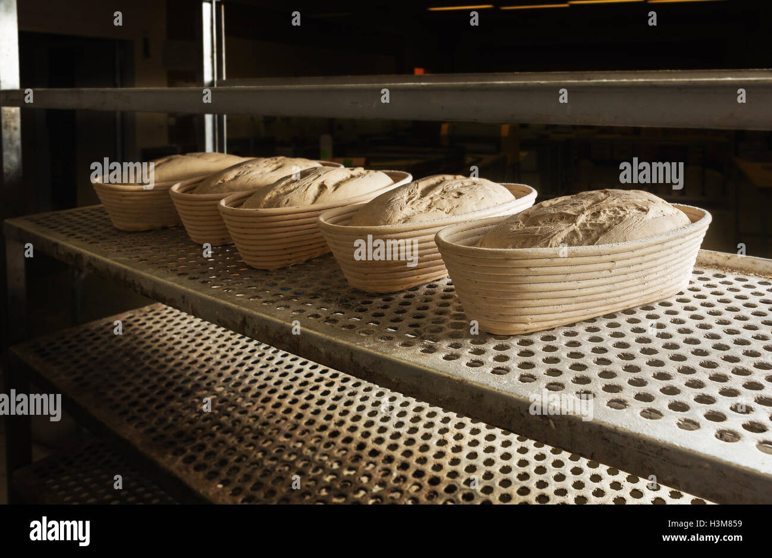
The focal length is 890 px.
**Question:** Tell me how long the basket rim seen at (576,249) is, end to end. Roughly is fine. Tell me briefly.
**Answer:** Approximately 0.25 meters.

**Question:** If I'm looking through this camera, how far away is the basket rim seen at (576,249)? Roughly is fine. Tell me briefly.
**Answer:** 0.81 meters, roughly.

